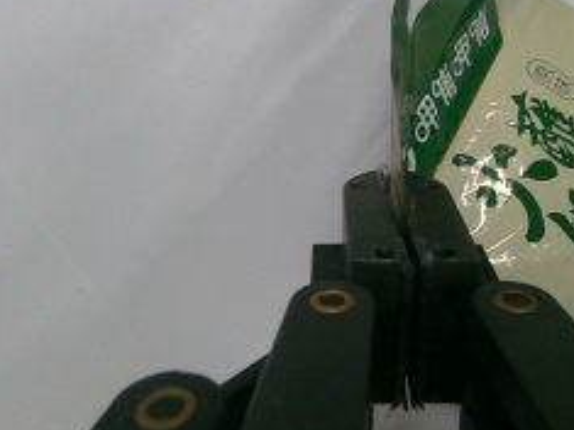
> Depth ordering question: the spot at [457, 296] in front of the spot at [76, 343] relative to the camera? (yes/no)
yes
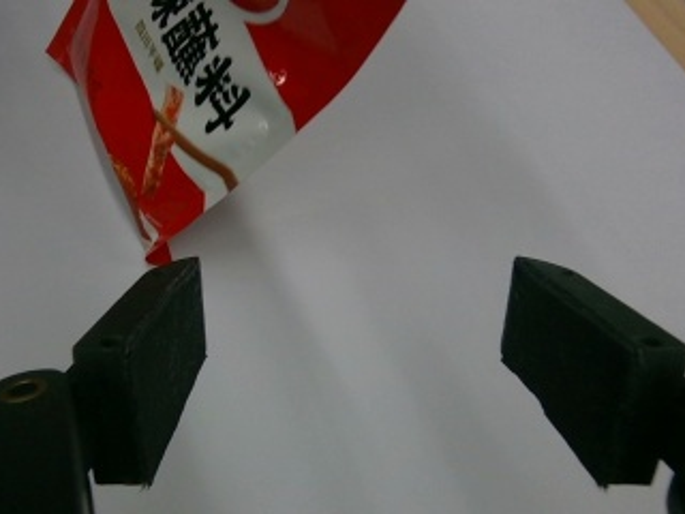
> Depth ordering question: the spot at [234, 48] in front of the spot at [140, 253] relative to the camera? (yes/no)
yes
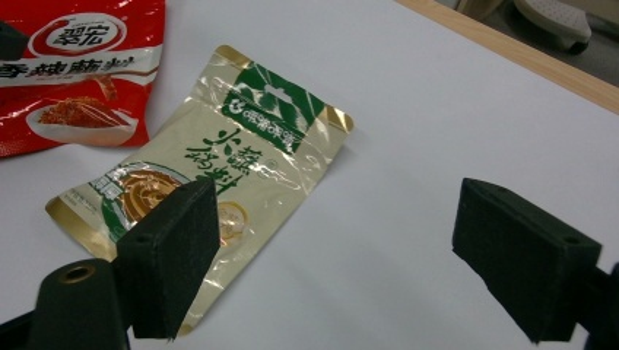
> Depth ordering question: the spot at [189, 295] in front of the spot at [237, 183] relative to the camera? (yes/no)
yes
